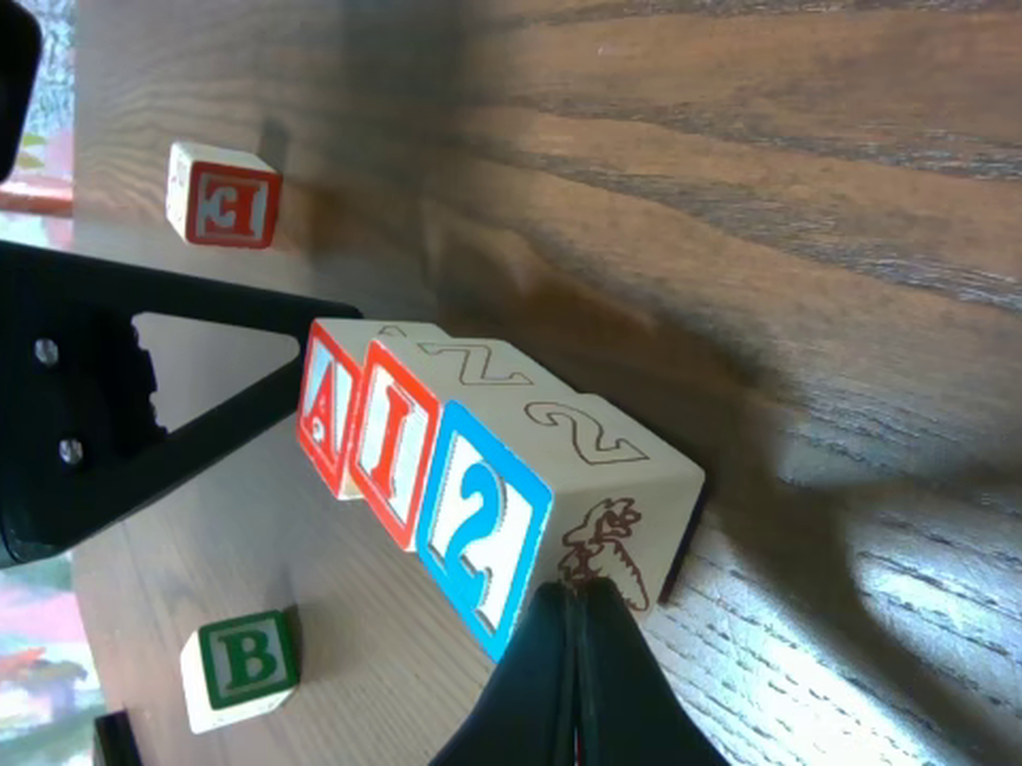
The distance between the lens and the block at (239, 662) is 23.8 centimetres.
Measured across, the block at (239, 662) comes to 3.8 centimetres.
